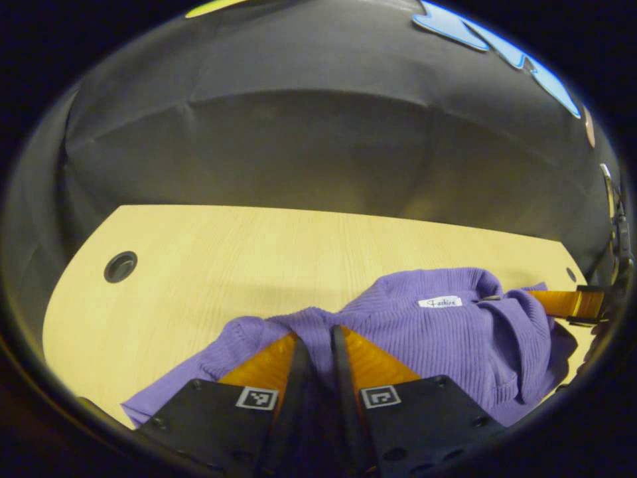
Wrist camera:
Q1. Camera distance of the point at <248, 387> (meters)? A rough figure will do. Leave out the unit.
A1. 0.06

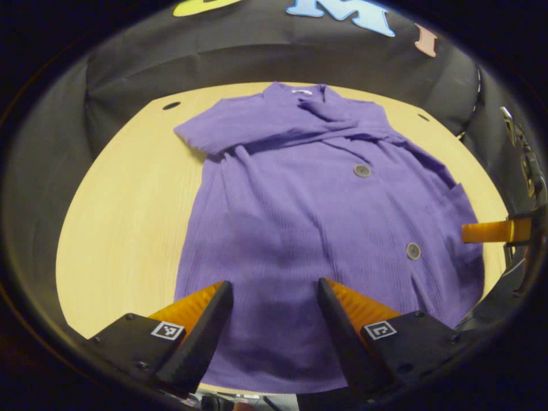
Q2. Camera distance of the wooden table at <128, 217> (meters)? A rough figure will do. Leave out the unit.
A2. 0.20

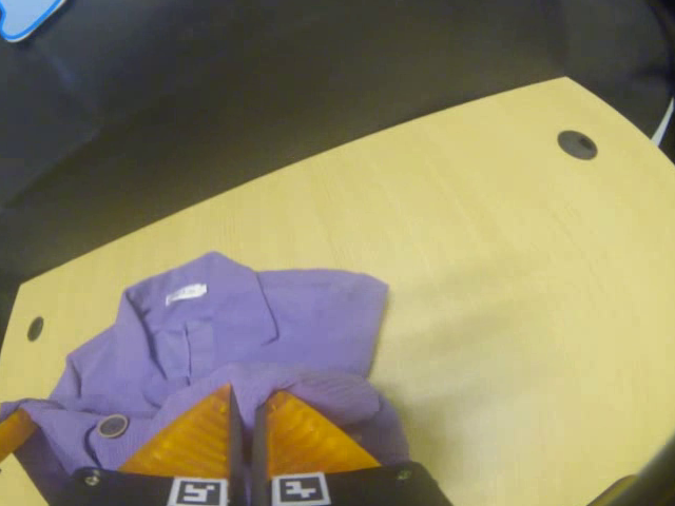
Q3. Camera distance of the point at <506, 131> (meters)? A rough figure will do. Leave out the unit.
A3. 0.38

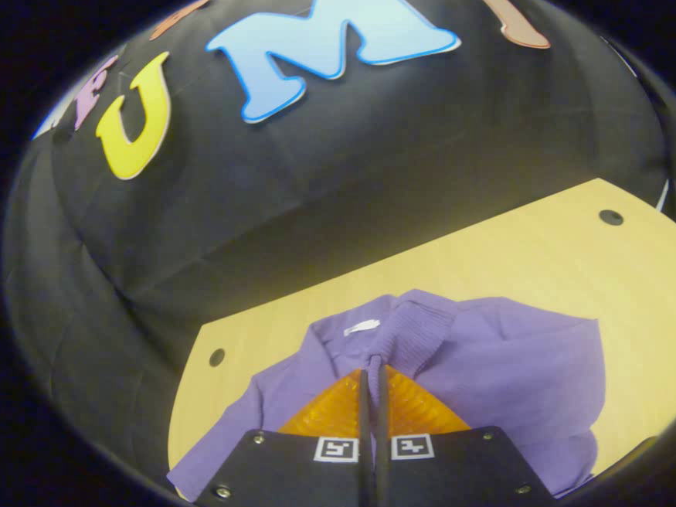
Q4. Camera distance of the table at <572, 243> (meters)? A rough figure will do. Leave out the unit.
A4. 0.27

